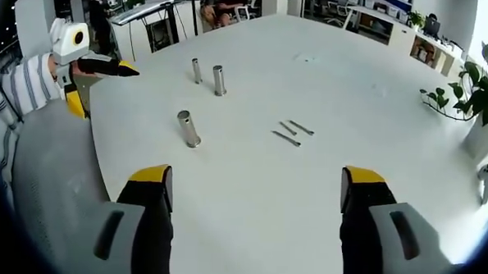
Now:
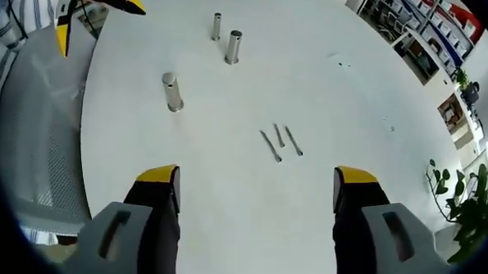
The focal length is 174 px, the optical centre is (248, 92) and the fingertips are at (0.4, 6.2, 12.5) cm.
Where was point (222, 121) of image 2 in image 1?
[238, 137]
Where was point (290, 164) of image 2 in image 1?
[308, 144]
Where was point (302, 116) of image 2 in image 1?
[298, 108]
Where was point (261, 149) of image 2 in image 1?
[279, 143]
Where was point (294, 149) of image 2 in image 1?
[305, 133]
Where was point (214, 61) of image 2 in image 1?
[206, 97]
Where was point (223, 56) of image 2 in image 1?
[212, 91]
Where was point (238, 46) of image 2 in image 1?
[222, 78]
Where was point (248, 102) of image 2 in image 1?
[251, 116]
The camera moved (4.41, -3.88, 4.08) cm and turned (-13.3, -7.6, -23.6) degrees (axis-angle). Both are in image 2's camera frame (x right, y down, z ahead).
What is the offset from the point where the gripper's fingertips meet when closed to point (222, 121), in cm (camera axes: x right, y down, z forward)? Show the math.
Same point in image 1: (238, 137)
Lens distortion: small
Corrected for the turn = (238, 137) rotated by (13.3, 7.6, 23.6) degrees = (252, 94)
Disparity in x = 252 - 222 = 30 px
Pixels from centre = 252 - 248 = 4 px
Depth = (focal length * move right - pixels from centre * move ahead) / disparity = (174 * 4.41 - 4 * 4.08) / 30 = (767.34 - 16.32) / 30 = 751.02 / 30 = 25.0 cm
Right of the camera = (x - centre x) * depth / focal length = (222 - 248) * 25.0 / 174 = -3.7 cm
Down from the camera = (y - centre y) * depth / focal length = (121 - 92) * 25.0 / 174 = 4.2 cm
Offset = (right, down, depth) - fingertips = (-3.7, 4.2, 25.0) - (0.4, 6.2, 12.5) = (-4.1, -2.0, 12.5) cm
Between the fingers? no
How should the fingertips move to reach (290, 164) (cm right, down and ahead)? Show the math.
Same point in image 1: (308, 144)
Lens distortion: small
Corrected for the turn = (308, 144) rotated by (13.3, 7.6, 23.6) degrees = (312, 128)
Disparity in y = 128 - 164 = -36 px
Pixels from centre = 128 - 92 = 36 px
Depth = (focal length * move down - pixels from centre * move ahead) / disparity = (174 * (-3.88) - 36 * 4.08) / (-36) = (-675.12 - 146.88) / (-36) = -822 / (-36) = 22.8 cm
Right of the camera: about 6.0 cm
Down from the camera: about 10.2 cm
Offset = (right, down, depth) - fingertips = (6.0, 10.2, 22.8) - (0.4, 6.2, 12.5) = (5.6, 4.0, 10.3) cm
Between the fingers? no
